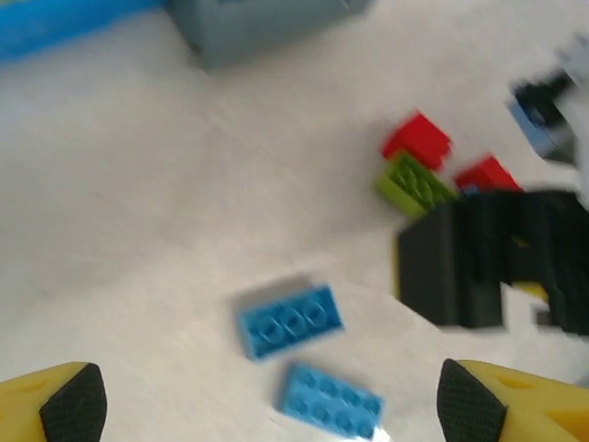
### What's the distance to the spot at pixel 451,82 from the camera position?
42.0 cm

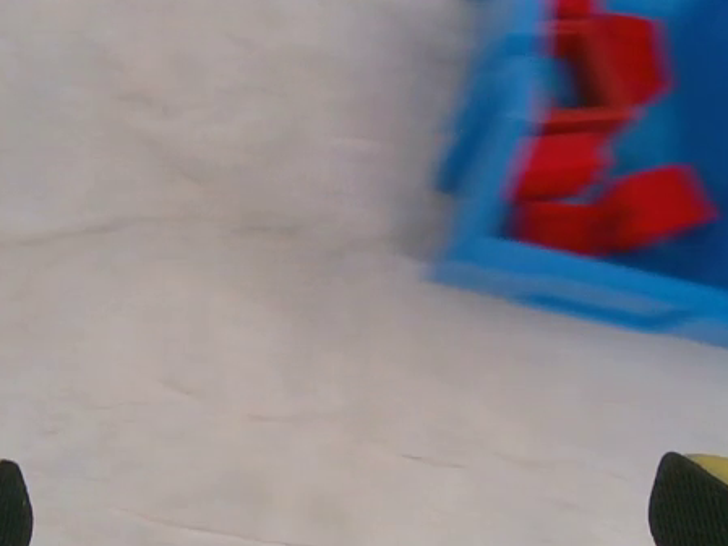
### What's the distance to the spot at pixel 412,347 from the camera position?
30.3 cm

